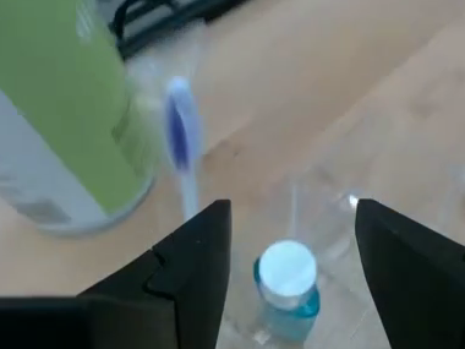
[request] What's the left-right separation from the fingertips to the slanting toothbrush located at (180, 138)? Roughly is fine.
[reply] Roughly 4 cm left.
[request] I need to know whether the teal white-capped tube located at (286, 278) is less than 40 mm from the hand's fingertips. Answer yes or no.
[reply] No
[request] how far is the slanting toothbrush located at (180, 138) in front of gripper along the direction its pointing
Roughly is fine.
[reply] 3 cm.
